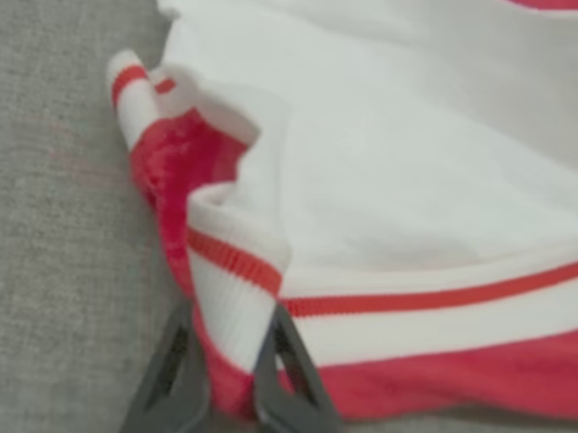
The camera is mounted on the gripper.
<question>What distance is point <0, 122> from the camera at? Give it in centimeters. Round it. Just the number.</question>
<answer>13</answer>
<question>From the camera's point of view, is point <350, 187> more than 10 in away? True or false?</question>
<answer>false</answer>
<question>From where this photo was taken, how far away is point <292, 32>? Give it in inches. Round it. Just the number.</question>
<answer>7</answer>
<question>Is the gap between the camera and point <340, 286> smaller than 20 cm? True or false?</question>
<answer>true</answer>
